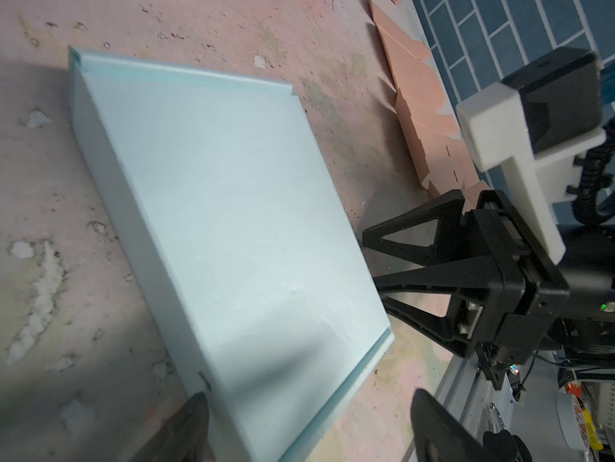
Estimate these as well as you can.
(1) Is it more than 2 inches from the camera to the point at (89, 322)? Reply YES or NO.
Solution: YES.
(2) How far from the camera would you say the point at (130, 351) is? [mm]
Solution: Estimated at 104 millimeters.
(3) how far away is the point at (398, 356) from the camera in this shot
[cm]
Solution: The camera is 21.6 centimeters from the point at (398, 356).
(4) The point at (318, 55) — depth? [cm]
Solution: 27.5 centimeters from the camera.
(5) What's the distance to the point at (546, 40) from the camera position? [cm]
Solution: Estimated at 53.0 centimeters.
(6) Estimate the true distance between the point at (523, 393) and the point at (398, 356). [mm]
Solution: Estimated: 342 millimeters.
